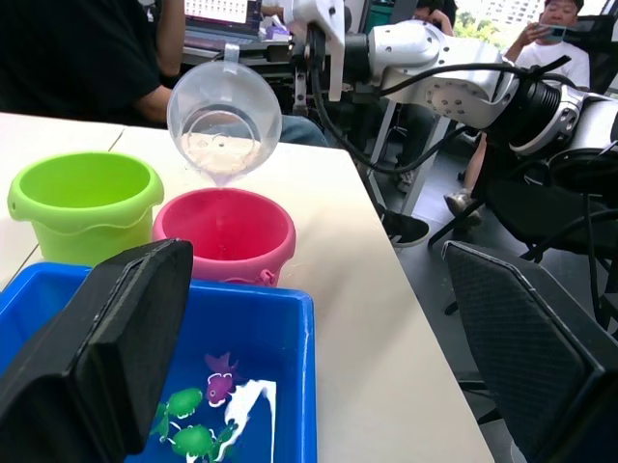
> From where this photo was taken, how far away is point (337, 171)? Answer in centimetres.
68.2 cm
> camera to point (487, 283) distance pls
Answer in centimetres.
7.9 cm
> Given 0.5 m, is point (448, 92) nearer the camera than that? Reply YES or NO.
YES
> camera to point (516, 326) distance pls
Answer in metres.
0.069 m
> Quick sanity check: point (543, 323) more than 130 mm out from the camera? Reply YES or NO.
NO
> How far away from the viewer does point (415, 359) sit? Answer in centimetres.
34.5 cm
